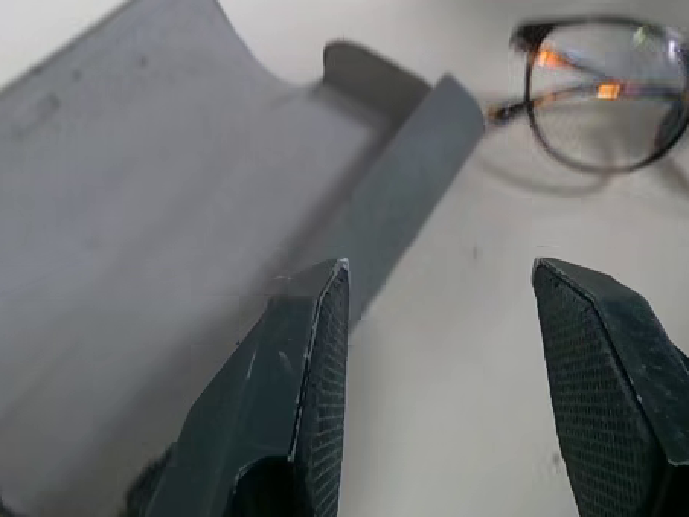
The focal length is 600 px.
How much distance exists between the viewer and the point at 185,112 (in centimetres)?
20.0

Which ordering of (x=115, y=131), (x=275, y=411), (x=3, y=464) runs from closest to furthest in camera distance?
(x=275, y=411)
(x=3, y=464)
(x=115, y=131)

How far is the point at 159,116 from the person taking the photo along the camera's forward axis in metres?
0.199

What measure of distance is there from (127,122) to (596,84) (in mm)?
162

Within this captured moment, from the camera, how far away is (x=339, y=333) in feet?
0.322

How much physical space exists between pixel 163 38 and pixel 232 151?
0.047m

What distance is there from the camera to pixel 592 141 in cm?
19.3

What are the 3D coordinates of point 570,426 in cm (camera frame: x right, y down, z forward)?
(3.3, 2.4, 8.6)

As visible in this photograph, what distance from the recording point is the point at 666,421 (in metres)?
0.061

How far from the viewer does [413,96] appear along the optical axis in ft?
0.603

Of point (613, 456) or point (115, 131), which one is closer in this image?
point (613, 456)

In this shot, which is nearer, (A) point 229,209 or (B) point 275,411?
(B) point 275,411

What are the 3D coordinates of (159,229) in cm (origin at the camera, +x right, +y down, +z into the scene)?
(-5.3, -0.8, 17.5)

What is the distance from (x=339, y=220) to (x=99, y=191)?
7.8 centimetres

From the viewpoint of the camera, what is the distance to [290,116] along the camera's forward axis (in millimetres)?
200

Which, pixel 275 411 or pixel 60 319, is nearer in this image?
pixel 275 411

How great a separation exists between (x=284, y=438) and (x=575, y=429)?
0.044 metres

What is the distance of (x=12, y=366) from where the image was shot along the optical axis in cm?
15.2

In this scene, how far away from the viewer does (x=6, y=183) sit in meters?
0.178

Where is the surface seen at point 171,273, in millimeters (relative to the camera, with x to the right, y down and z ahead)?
(-47, 4, 167)

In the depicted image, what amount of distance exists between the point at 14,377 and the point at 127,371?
2.6cm

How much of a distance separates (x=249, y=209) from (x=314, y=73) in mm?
63

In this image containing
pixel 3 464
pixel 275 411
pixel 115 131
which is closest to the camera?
pixel 275 411
